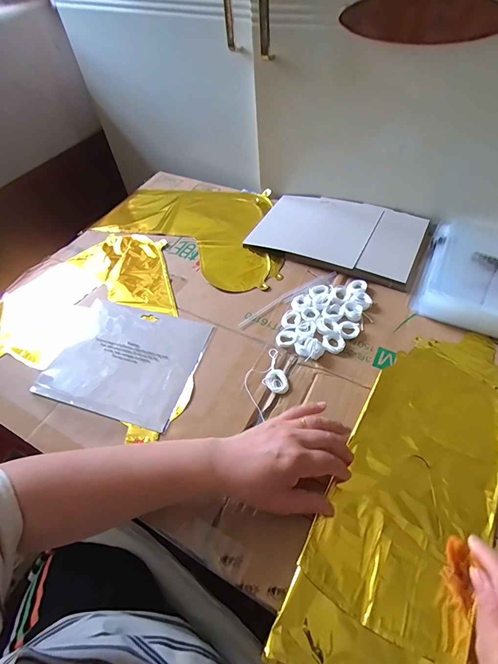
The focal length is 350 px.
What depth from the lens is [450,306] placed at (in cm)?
48.3

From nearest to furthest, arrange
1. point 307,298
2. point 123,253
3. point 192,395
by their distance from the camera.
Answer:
point 192,395
point 307,298
point 123,253

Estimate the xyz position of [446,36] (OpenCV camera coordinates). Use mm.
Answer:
(251, -376, 447)

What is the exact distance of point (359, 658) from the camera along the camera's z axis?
0.29 m

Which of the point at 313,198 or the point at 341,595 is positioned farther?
the point at 313,198

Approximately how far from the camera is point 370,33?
0.48m

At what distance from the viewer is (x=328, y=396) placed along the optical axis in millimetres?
431

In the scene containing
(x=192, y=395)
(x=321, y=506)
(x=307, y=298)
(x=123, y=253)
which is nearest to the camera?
(x=321, y=506)

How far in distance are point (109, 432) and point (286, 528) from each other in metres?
0.23

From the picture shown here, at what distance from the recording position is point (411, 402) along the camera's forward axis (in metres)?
0.41

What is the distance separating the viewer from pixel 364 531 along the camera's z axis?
1.120 ft

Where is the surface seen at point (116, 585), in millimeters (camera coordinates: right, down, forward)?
(-199, 381, 530)

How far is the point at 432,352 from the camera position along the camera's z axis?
455 millimetres

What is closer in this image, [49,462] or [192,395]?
[49,462]

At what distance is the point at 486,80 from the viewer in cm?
67.8

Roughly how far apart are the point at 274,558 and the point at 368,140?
0.81m

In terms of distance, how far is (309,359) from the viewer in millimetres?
458

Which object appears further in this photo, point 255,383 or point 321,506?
point 255,383

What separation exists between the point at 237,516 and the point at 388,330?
1.006 ft

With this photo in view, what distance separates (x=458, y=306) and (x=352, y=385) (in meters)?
0.19

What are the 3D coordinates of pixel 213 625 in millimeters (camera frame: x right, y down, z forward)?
(-52, 428, 514)

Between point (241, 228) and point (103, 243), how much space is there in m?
0.26

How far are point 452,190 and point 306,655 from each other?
0.92m
